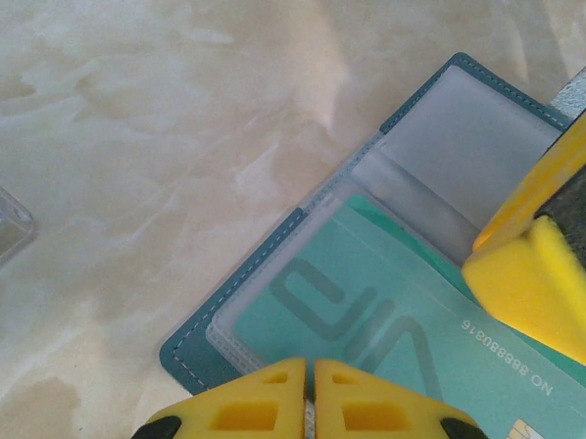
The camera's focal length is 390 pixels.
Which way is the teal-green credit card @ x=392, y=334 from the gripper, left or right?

right

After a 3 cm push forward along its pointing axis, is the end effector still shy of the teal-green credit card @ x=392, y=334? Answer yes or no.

No

